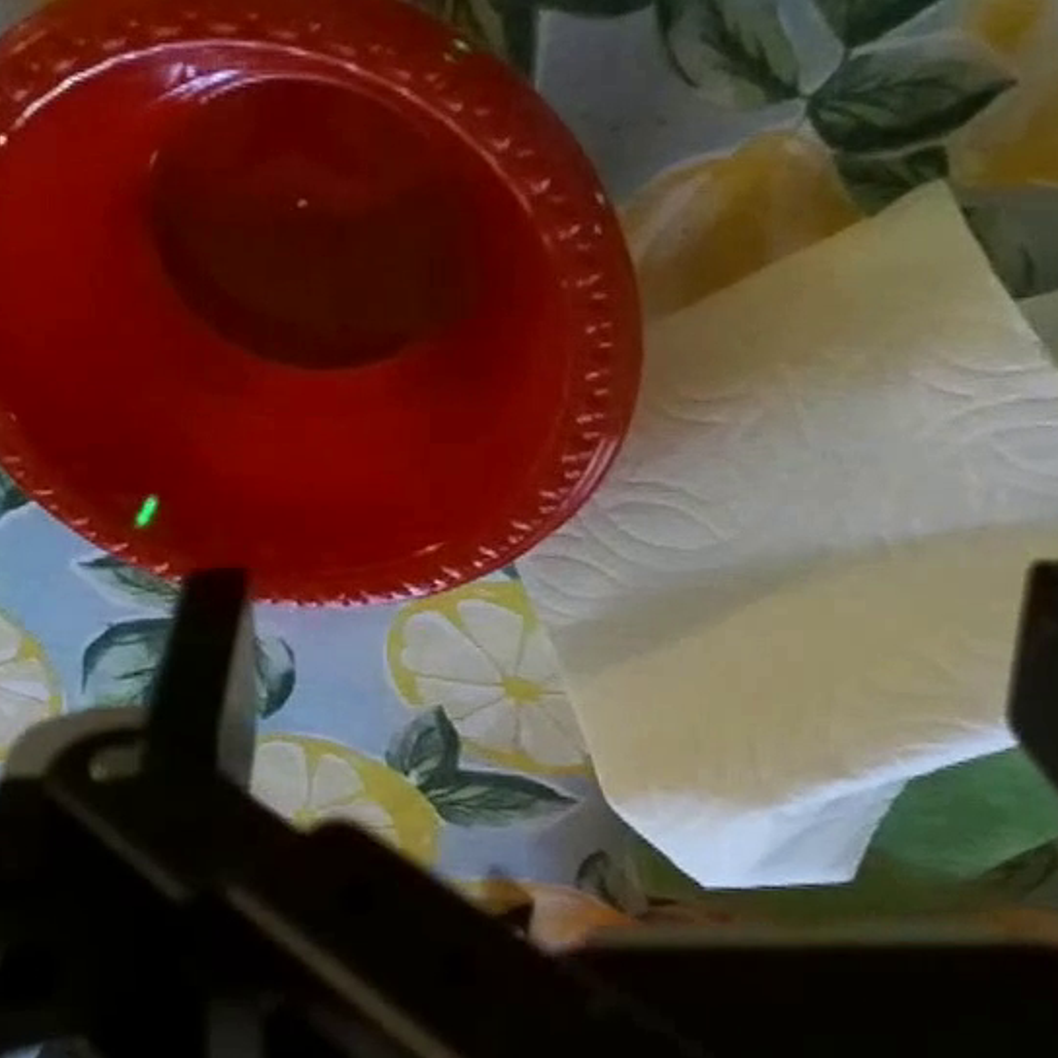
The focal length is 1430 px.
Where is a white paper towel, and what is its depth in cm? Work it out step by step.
Location: (856, 526)
Edge pixels: (747, 274), (979, 757)
Span in pixels = √((979 - 747)² + (757 - 274)²) = 536 px
Real span ≈ 10.9 cm
Depth = focal length · real span / span in pixels = 1430 · 10.9 / 536 = 29.1 cm
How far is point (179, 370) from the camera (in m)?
0.33
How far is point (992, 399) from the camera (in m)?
0.27
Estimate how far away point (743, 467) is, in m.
0.30
